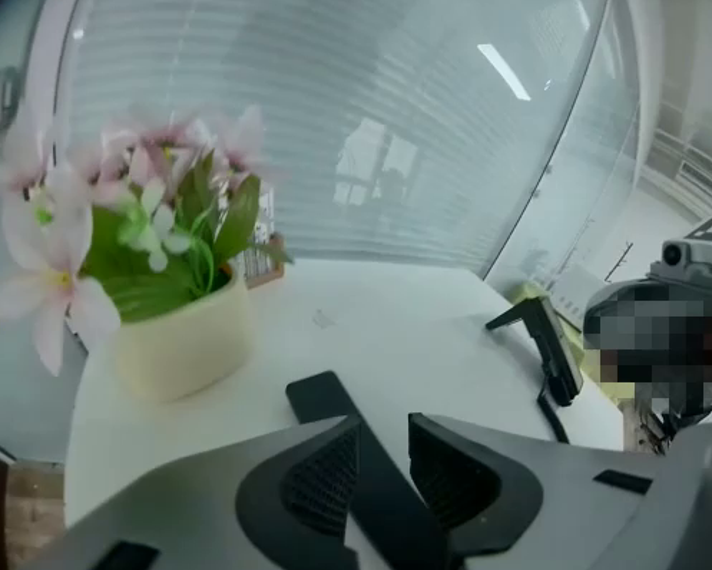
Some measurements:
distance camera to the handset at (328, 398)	15.4 centimetres
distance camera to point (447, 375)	22.8 centimetres
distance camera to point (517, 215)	58.8 centimetres
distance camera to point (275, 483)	4.6 centimetres
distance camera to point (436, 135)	35.1 centimetres
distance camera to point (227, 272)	16.3 centimetres
